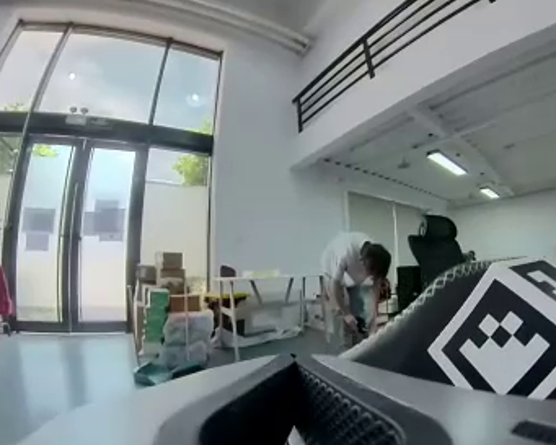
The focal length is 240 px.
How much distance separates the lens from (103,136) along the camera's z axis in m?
2.796

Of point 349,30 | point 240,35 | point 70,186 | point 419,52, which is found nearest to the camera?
point 419,52

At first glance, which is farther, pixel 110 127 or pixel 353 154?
pixel 353 154

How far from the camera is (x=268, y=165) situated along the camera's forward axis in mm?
3626

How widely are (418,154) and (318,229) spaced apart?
81.57 inches

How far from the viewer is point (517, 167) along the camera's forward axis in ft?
11.662

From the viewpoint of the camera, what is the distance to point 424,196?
566.5 cm

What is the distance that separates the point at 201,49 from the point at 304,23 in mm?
1834

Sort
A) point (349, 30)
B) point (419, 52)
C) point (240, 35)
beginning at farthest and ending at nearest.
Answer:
point (240, 35) > point (349, 30) > point (419, 52)

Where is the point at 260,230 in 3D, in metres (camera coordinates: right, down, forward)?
(-0.251, 0.113, 3.424)

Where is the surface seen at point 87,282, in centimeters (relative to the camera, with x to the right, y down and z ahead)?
(-231.4, 70.4, 253.8)

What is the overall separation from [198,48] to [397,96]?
10.967ft

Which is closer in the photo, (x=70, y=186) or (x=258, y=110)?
(x=70, y=186)

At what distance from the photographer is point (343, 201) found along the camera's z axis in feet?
14.040

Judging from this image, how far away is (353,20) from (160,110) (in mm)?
3082

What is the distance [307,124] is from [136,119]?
8.250 feet

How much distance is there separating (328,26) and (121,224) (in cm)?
434.4

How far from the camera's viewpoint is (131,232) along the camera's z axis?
2.862 m

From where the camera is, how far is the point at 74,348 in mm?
1934

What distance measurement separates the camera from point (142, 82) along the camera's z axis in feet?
10.332

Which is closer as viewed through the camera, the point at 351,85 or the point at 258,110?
the point at 351,85

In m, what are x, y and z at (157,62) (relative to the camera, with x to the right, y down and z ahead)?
(-1.882, -2.481, 3.281)

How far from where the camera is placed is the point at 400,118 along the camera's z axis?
108.55 inches
